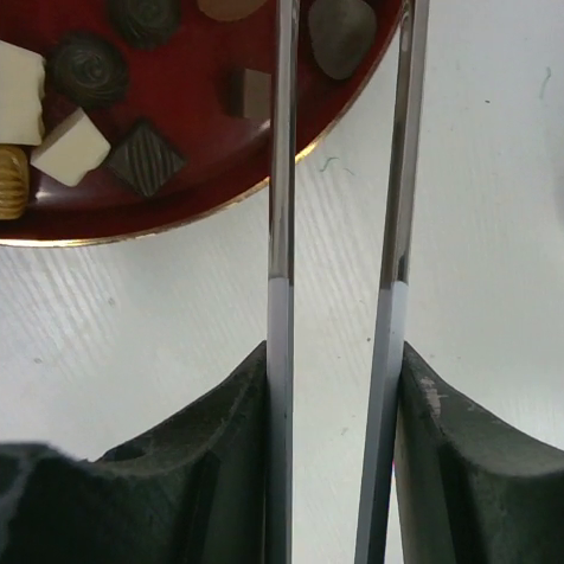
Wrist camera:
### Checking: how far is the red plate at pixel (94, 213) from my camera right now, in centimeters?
about 21.8 centimeters

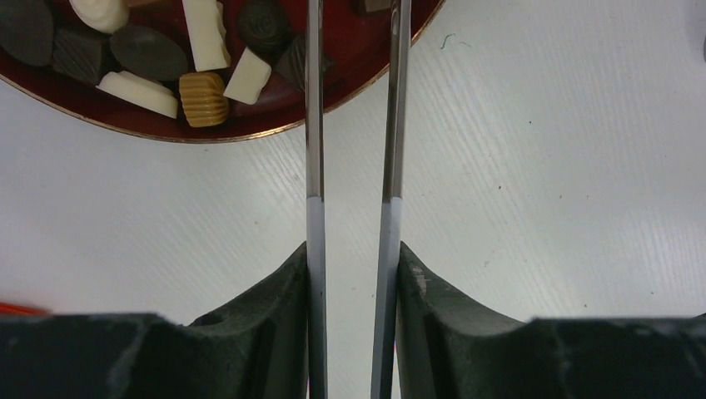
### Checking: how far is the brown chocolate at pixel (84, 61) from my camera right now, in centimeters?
about 18.6 centimeters

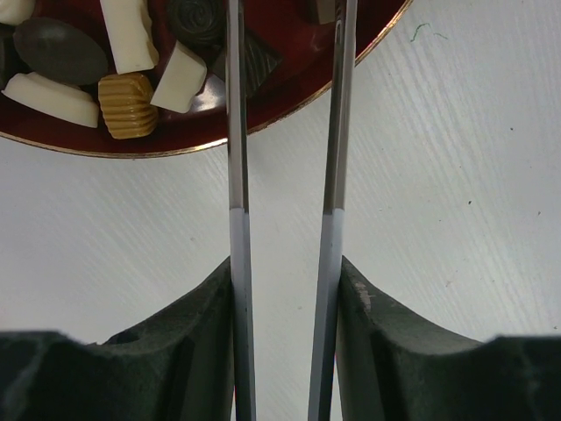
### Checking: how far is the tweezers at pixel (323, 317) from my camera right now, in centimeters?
about 10.8 centimeters

